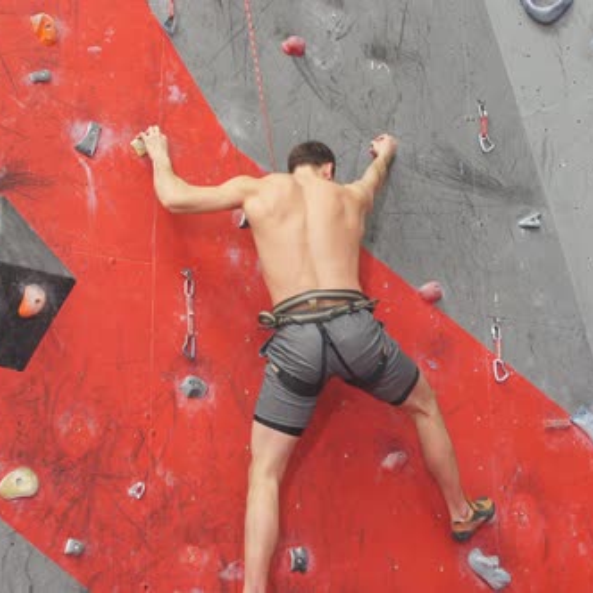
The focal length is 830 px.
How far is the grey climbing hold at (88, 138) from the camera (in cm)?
283.4
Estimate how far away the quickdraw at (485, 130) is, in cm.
320.5
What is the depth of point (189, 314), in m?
2.87
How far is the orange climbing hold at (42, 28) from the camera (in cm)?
283.6
